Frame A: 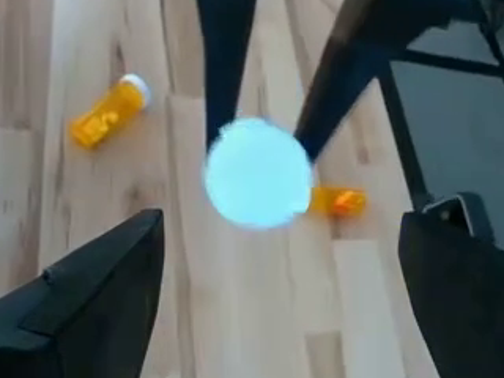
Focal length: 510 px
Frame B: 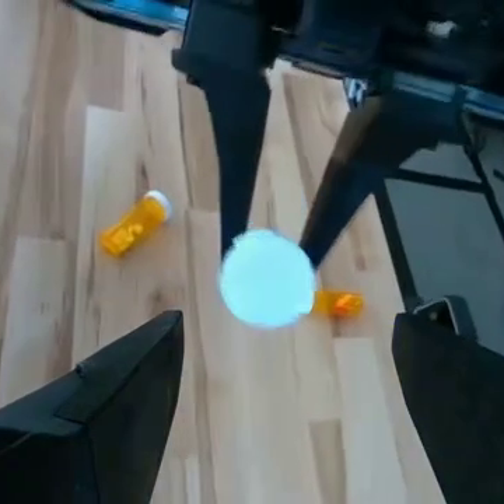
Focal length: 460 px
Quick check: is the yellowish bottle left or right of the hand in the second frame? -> left
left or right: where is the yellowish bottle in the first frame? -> left
